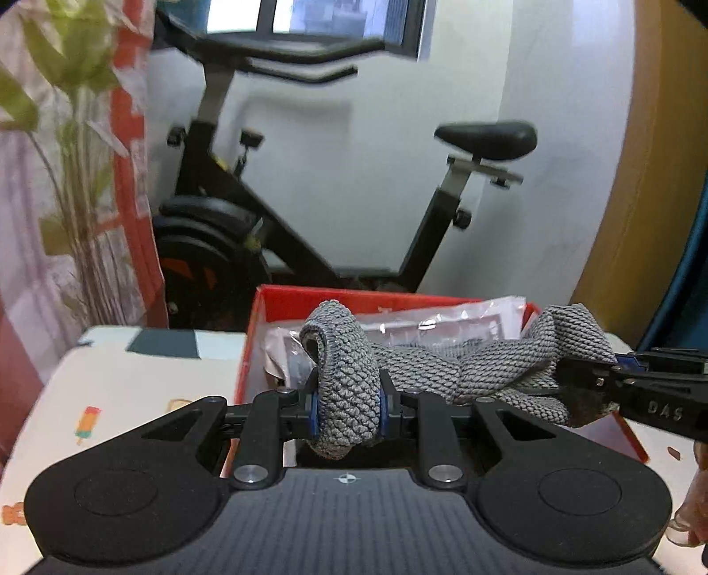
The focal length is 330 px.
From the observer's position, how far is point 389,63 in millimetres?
778

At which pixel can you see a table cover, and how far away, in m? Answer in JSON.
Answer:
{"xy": [132, 398], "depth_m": 0.300}

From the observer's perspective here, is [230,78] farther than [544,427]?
Yes

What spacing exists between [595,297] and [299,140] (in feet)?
2.83

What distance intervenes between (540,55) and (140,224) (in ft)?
3.50

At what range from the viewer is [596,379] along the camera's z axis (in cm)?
15.3

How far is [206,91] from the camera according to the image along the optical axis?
54.5 centimetres

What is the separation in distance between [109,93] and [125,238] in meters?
0.25

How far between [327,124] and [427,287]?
2.200 feet

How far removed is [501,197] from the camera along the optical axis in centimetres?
89.8

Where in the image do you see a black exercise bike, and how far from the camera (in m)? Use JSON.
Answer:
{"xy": [278, 230], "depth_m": 0.737}

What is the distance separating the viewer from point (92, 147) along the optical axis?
12.70 inches

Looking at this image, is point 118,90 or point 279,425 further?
point 118,90

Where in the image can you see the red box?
(309, 301)

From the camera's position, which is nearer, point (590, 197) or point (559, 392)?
point (559, 392)

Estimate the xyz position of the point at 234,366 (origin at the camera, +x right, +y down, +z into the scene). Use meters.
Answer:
(-0.138, 0.082, 0.375)

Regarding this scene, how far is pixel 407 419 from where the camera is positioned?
0.09m

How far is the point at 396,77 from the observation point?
0.80 metres

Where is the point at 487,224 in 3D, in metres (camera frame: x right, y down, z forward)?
(0.444, -0.236, 0.986)

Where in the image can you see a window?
(309,17)

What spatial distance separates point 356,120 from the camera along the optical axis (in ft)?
2.84
